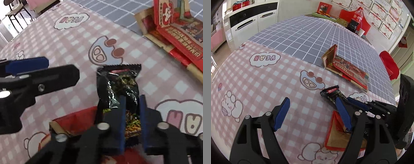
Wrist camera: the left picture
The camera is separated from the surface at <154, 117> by 8.5 cm.
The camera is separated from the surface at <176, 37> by 14.2 cm.
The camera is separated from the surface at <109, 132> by 7.8 cm.
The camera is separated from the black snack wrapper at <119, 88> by 13.5 cm.
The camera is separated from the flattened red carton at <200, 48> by 12.3 cm.
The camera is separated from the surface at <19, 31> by 239.2 cm.
